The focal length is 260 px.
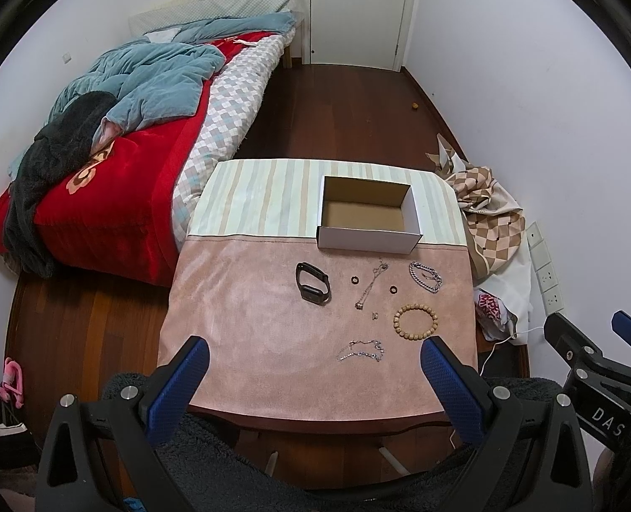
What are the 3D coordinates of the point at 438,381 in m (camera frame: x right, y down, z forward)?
(0.051, 0.051, 0.088)

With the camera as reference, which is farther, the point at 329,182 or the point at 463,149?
the point at 463,149

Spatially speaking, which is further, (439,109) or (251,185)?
(439,109)

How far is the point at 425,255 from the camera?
0.469 metres

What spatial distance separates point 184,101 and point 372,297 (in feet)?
2.450

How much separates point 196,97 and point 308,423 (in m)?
0.887

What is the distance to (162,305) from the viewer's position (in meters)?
0.821

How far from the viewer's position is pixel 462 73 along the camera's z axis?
102.1 cm

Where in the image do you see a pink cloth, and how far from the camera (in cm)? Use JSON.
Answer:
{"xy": [244, 314], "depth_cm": 40.7}

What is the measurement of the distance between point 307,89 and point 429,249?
169.2 centimetres

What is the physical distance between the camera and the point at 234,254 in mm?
459

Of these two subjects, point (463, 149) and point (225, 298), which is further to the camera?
point (463, 149)

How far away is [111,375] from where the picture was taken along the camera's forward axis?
2.202 feet

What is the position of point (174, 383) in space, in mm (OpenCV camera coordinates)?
(-49, 45, 72)

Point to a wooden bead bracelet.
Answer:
(415, 323)

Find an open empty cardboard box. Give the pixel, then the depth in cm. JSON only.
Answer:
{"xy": [369, 219], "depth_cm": 50.3}

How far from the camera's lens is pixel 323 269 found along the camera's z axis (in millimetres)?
450

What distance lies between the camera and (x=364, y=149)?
4.198ft

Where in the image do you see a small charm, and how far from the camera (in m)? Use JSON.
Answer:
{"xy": [375, 316], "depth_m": 0.408}

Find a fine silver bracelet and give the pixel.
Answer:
(361,350)

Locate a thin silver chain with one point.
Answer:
[370,283]

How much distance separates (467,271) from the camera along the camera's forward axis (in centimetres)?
45.4

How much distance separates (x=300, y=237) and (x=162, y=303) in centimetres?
67.4
